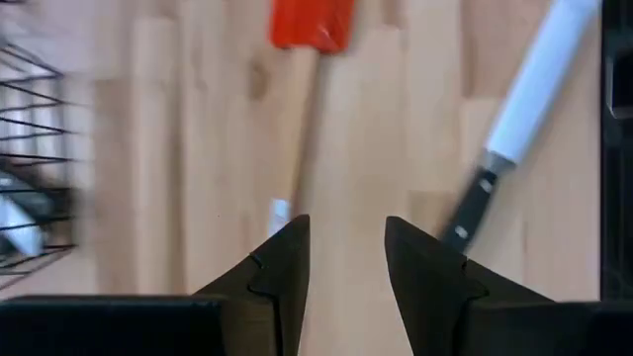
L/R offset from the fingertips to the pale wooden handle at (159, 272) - left 14.7 centimeters
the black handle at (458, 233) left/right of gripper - right
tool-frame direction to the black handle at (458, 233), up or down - down
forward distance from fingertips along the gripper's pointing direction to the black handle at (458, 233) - 10.4 centimeters
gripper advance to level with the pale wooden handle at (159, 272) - 13.3 centimeters
